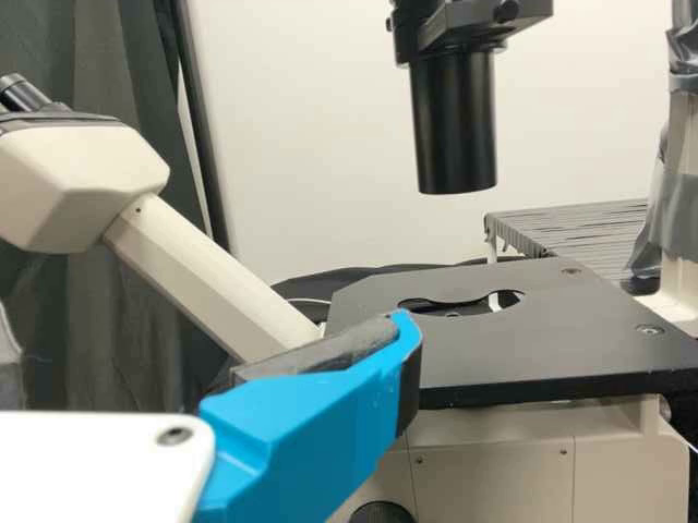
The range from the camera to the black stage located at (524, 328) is 27.0 cm.
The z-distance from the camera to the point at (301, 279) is 106.9 cm.
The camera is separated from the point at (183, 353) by 112.3 cm.
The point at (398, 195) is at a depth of 107.0 cm.
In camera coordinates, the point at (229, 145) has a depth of 108.3 cm.
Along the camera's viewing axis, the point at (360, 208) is 108.7 cm out.
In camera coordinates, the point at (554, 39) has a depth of 95.9 cm.
